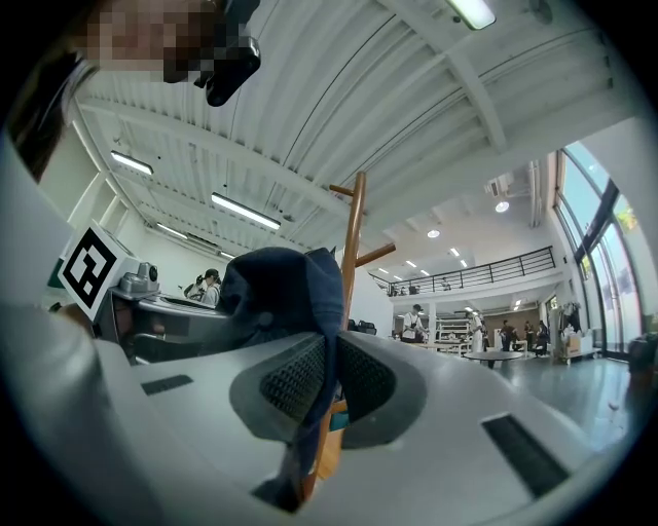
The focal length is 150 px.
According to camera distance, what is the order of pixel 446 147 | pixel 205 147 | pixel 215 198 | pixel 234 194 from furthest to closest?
pixel 234 194
pixel 215 198
pixel 205 147
pixel 446 147

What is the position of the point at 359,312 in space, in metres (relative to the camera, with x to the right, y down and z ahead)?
(0.827, 1.489, 4.175)

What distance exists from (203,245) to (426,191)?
21.109ft

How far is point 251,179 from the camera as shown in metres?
2.055

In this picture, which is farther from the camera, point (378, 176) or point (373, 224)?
point (373, 224)

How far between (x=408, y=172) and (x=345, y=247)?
176.0 centimetres

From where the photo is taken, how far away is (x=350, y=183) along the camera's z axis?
188.4 centimetres

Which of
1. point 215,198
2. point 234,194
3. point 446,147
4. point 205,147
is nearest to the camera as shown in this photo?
point 446,147

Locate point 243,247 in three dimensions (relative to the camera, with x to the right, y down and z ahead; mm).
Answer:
(-2899, -423, 4804)

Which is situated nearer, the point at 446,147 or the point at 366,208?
the point at 446,147

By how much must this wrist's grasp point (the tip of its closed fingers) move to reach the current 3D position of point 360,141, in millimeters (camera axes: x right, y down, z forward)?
(318, -1258, 1233)

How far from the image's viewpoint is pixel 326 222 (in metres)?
2.797

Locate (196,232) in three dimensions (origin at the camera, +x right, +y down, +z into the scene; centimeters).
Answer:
(-424.4, -86.4, 404.2)

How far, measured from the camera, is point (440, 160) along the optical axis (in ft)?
4.194

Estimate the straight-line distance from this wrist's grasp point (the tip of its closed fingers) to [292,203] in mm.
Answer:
2637

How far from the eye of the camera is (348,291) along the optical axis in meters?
0.303

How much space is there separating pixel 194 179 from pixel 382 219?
130.17 inches

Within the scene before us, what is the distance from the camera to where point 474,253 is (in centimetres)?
434.8

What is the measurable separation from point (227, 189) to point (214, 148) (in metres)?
0.962

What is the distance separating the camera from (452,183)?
1.285 m

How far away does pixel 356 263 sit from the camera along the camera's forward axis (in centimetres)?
32.3

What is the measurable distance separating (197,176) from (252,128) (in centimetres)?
160.3

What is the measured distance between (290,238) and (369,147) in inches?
107.73

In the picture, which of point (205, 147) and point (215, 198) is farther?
point (215, 198)

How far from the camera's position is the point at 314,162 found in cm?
168.6

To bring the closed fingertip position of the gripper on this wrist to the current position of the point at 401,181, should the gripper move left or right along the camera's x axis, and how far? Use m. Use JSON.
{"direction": "right", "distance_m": 0.876}
